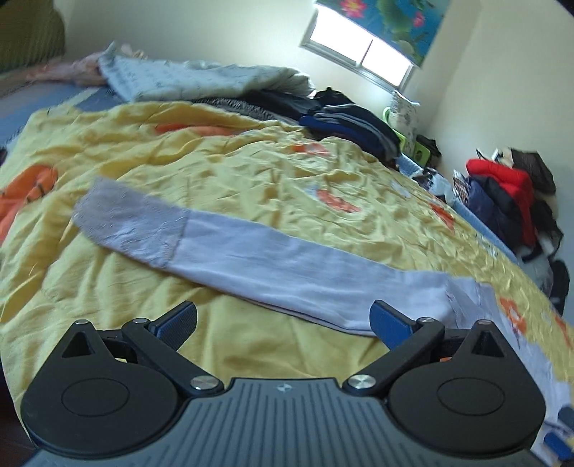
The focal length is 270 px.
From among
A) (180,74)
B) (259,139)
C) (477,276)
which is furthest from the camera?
(180,74)

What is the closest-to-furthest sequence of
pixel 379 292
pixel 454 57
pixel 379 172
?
pixel 379 292 < pixel 379 172 < pixel 454 57

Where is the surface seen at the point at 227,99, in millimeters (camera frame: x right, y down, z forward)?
(-186, -467, 800)

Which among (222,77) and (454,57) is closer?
(222,77)

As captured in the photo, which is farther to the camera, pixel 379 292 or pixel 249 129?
pixel 249 129

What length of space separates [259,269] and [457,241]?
1.640 feet

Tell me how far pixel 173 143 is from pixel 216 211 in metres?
0.189

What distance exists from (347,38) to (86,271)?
2.364 metres

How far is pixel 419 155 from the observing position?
2.172m

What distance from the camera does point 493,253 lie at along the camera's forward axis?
0.603 metres

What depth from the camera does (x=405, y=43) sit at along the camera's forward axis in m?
1.769

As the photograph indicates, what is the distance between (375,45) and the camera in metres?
1.782

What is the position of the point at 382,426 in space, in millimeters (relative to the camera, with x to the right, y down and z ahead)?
(21, 39, 43)

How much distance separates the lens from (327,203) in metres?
0.391

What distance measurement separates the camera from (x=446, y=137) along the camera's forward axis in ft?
7.443

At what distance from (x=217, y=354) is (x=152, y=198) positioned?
0.161m

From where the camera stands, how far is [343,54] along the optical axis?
5.905 feet

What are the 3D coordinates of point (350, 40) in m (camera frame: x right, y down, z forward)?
(0.549, -1.637, 1.717)

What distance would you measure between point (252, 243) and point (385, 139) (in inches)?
24.86

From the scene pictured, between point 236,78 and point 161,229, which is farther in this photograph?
point 236,78

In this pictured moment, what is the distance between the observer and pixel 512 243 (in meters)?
1.206

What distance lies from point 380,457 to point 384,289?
0.840ft

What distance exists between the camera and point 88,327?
0.253ft
